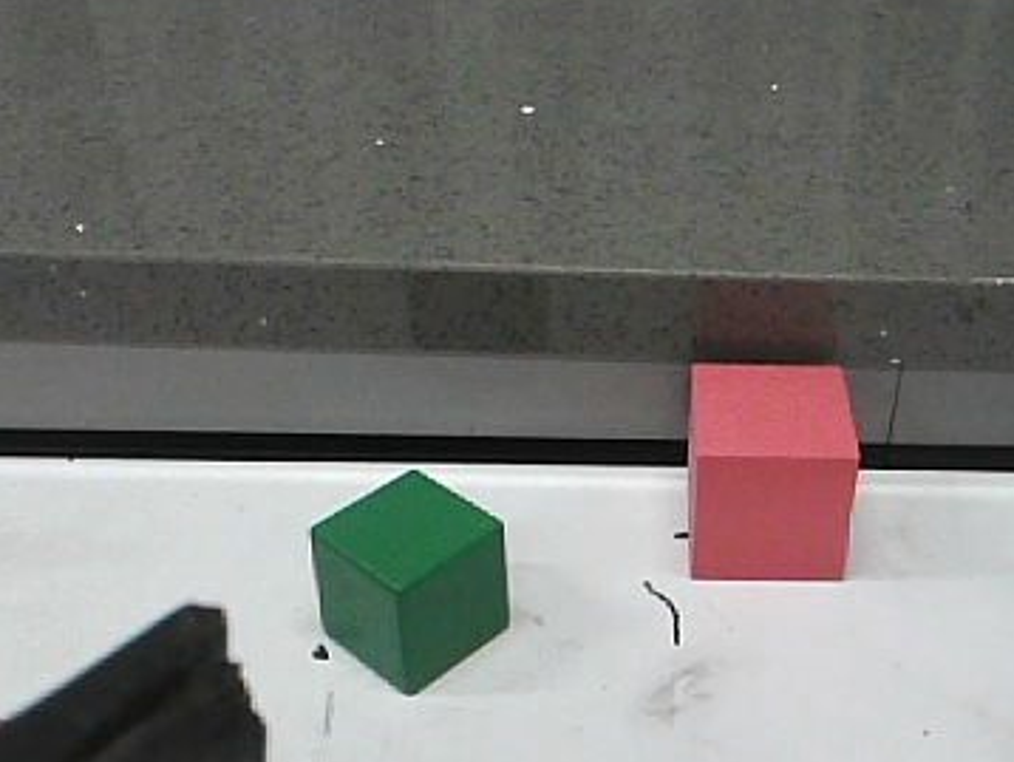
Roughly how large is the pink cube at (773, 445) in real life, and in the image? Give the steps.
Real size ≈ 8.2 cm
Edges: (773, 366), (773, 579)
Apparent size = 579 − 366 = 213 px
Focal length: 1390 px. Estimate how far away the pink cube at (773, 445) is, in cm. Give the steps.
Distance = focal length × real size ÷ apparent size = 1390 × 8.2 ÷ 213 = 53.5 cm
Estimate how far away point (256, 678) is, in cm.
48.3
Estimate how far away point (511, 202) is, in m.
0.57
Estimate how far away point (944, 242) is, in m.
0.56
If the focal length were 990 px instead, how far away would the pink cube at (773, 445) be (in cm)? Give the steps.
Distance = focal length × real size ÷ apparent size = 990 × 8.2 ÷ 213 = 38.1 cm
